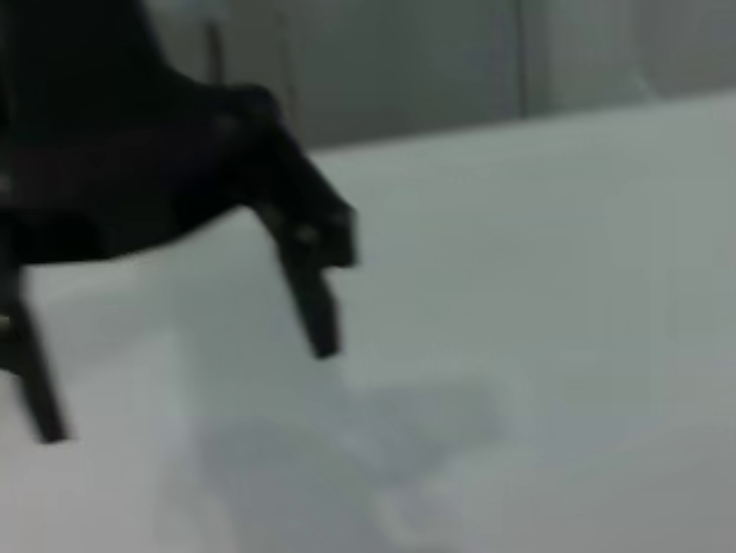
Operator: I need to know which is nearer the camera, the spot at pixel x=649, y=487 or the spot at pixel x=415, y=269. Format: JSON
Robot: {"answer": "spot at pixel x=649, y=487"}
Operator: What's the front-to-back distance from the spot at pixel x=107, y=151 to the spot at pixel x=179, y=373, relative to the camera (centimetres)? Format: JSON
Robot: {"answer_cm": 20.5}
Operator: Checking: how far is the spot at pixel x=718, y=480 from my camera right now (centimetres)? Format: JSON
Robot: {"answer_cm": 50.6}
Operator: How far away from the viewer does the spot at pixel x=193, y=496 sit (centimetres)? Format: JSON
Robot: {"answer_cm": 52.0}
